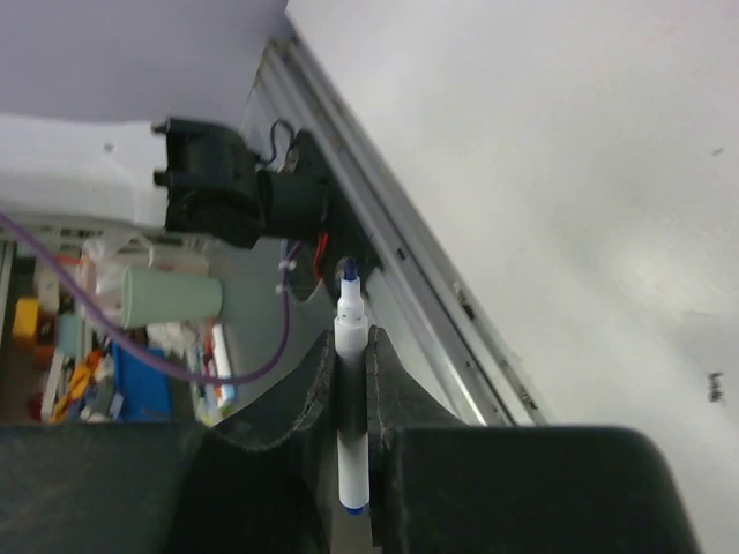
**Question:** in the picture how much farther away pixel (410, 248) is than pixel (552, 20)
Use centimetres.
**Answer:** Along the viewing axis, pixel (410, 248) lies beyond pixel (552, 20) by 9.2 cm.

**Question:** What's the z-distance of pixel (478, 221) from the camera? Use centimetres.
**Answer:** From the viewpoint of this photo, pixel (478, 221) is 27.6 cm away.

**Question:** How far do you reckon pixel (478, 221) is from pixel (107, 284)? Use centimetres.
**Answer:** In the real scene, pixel (478, 221) and pixel (107, 284) are separated by 52.6 cm, point to point.

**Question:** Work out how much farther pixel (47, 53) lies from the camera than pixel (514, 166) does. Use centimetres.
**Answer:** How much farther pixel (47, 53) is than pixel (514, 166) from the camera: 25.6 cm.

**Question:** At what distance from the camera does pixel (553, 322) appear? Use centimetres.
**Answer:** In camera coordinates, pixel (553, 322) has a depth of 22.9 cm.

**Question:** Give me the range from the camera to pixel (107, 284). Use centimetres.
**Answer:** Pixel (107, 284) has a depth from the camera of 59.8 cm.

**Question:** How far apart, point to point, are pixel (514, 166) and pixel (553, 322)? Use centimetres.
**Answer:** A straight line from pixel (514, 166) to pixel (553, 322) would be 9.0 cm long.

